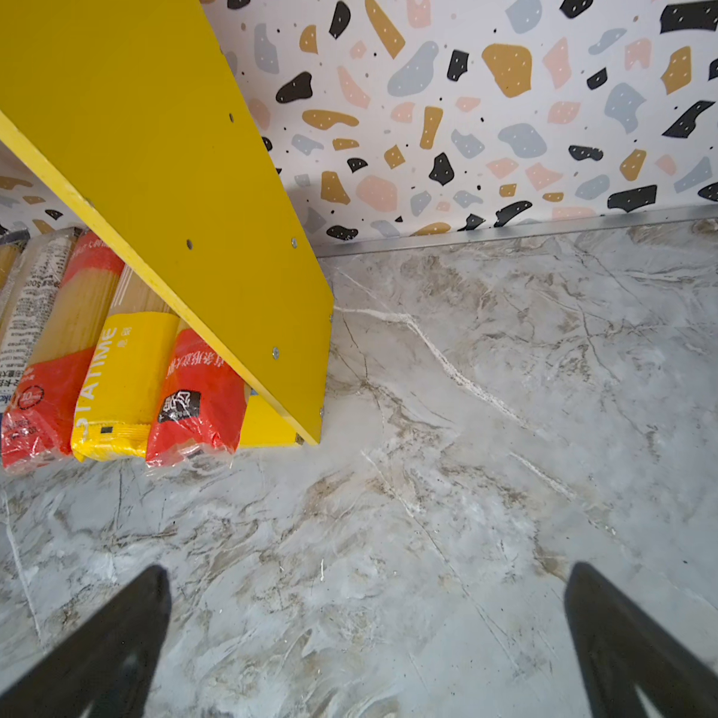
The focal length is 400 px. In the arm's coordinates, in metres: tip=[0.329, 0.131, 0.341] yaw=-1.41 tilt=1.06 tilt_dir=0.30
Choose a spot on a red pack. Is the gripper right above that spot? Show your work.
Red pack: pixel (204, 387)
Going straight down, the gripper lands at: (452, 618)
Offset right in the picture ≈ -0.161 m
Offset up in the picture ≈ 0.141 m
Picture right, in the arm's axes = (cos(yaw), sin(yaw)) = (cos(-1.41), sin(-1.41)) = (0.160, -0.987)
Picture up, in the arm's axes = (-sin(yaw), cos(yaw)) = (0.987, 0.160)
Move = offset right · picture right + offset up · picture up = -0.161 · (0.160, -0.987) + 0.141 · (0.987, 0.160) = (0.113, 0.181) m
New position = tip + move = (0.329, 0.131) + (0.113, 0.181) = (0.442, 0.312) m
Length of the move = √(0.113² + 0.181²) = 0.213 m
Lined up (within 0.02 m)? 0.213 ≥ 0.02, so no
